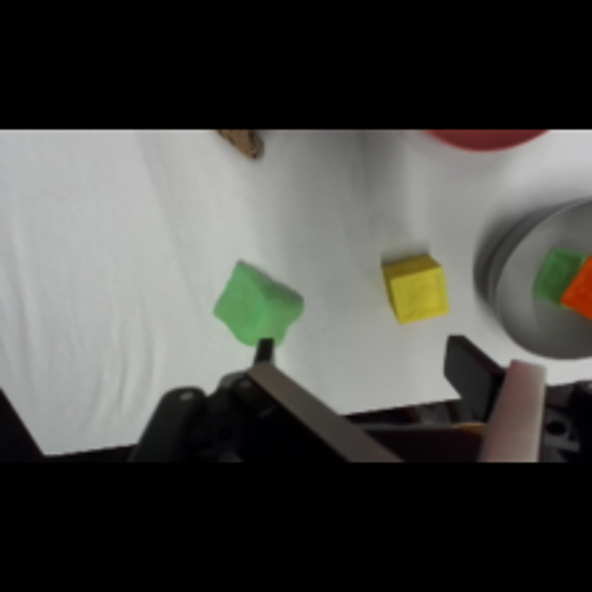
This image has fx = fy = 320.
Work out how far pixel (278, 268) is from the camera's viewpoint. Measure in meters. About 0.397 m
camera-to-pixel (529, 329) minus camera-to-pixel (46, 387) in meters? About -0.093 m
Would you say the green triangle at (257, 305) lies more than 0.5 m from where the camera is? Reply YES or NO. NO
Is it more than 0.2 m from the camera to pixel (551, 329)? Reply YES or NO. YES
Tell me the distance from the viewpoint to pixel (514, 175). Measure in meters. About 0.344 m
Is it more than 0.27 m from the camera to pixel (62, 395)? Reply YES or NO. YES
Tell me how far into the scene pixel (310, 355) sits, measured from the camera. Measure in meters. About 0.441 m
